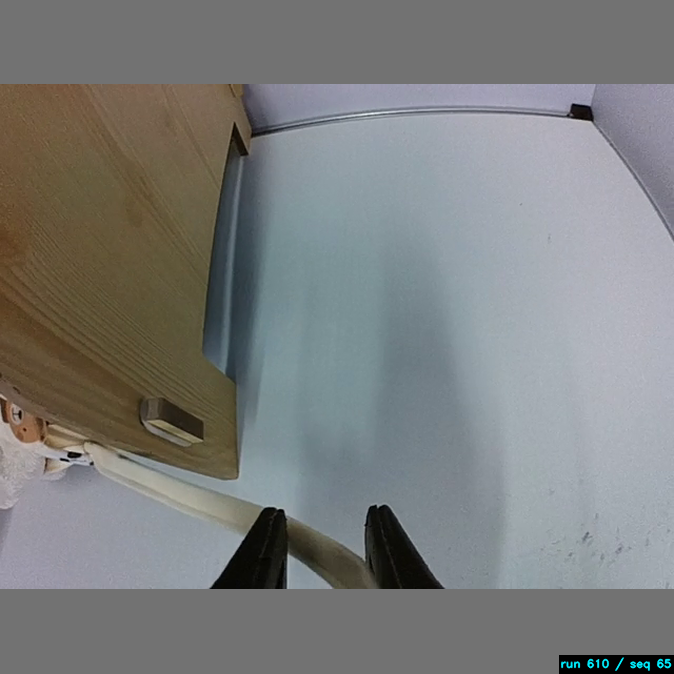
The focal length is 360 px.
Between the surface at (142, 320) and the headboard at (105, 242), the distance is 4 cm.
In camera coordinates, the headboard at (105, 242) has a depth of 12 cm.
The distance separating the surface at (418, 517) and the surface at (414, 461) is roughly 3 cm.
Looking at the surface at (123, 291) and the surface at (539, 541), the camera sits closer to the surface at (123, 291).
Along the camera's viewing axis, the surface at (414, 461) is 19 cm out.
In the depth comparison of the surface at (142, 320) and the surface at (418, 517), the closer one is the surface at (142, 320).
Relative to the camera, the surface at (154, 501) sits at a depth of 20 cm.
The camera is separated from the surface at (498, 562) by 15 cm.
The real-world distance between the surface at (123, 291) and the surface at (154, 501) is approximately 15 cm.
